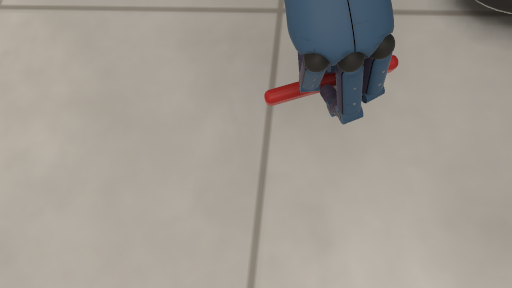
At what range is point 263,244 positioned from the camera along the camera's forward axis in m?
0.416

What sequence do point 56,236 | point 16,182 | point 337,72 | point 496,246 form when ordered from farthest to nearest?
1. point 16,182
2. point 56,236
3. point 496,246
4. point 337,72

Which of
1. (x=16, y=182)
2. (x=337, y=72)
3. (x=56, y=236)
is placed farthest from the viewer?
(x=16, y=182)

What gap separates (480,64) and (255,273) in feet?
1.341

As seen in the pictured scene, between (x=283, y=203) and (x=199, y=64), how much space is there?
0.801ft

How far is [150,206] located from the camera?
44.8 centimetres

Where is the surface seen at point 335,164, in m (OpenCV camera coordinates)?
(0.104, 0.027, 0.437)

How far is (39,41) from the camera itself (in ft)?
1.830

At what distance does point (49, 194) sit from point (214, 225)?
0.796 feet

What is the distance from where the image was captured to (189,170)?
0.457m

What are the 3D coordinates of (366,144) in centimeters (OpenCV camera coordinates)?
(14.5, 0.1, 44.0)

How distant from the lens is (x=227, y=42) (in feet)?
1.687

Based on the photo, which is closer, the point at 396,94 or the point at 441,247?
the point at 441,247

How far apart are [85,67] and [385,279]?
0.524m

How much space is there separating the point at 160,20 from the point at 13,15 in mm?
272

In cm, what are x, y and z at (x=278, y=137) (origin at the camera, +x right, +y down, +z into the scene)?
(3.1, -0.9, 45.7)

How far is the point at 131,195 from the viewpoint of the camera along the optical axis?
45.6 cm

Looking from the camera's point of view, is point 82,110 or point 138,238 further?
point 82,110

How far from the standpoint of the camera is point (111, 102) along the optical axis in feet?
1.657

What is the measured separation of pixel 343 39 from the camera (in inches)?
7.61

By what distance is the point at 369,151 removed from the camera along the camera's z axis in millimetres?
437

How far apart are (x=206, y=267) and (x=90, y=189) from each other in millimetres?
198

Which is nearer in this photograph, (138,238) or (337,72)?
(337,72)
